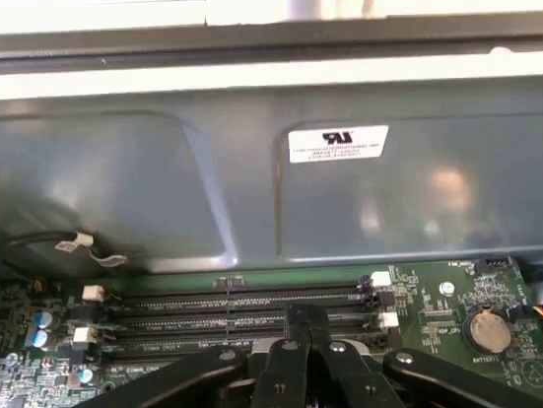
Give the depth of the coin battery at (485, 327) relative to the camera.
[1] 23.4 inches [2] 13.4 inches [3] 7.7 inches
3
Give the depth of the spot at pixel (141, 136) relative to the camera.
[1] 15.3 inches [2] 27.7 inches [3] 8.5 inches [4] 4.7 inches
4
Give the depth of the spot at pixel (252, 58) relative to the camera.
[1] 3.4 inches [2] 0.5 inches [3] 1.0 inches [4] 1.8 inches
1
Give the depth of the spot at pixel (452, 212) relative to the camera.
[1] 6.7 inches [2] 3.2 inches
1
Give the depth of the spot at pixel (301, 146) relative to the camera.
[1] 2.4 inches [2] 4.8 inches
2
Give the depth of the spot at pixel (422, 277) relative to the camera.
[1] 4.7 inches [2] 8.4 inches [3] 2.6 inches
2
